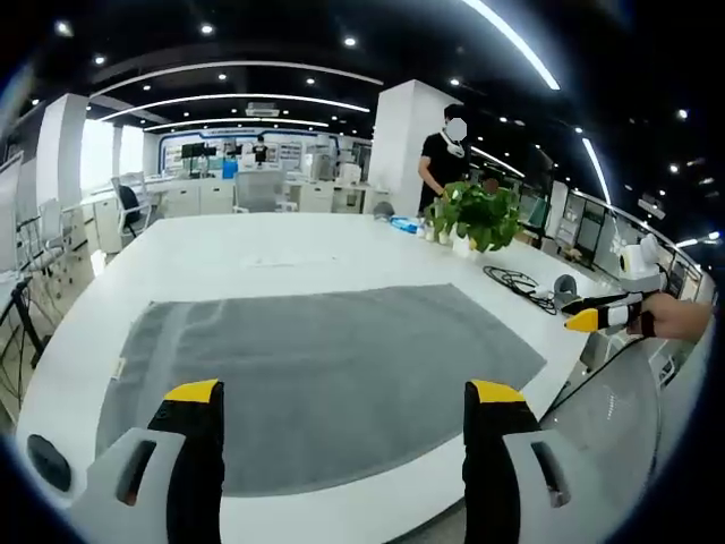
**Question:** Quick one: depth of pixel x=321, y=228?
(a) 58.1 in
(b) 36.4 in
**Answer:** b

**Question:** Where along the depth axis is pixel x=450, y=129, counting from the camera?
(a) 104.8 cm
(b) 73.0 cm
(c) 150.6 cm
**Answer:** c

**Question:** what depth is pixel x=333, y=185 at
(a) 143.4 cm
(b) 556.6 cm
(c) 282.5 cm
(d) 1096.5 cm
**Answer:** c

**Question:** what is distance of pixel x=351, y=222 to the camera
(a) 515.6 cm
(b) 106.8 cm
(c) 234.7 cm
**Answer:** b

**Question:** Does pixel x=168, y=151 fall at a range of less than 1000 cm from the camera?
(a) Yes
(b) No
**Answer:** a

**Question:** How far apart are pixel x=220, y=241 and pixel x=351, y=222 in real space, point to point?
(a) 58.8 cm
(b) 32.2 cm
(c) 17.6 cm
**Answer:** a

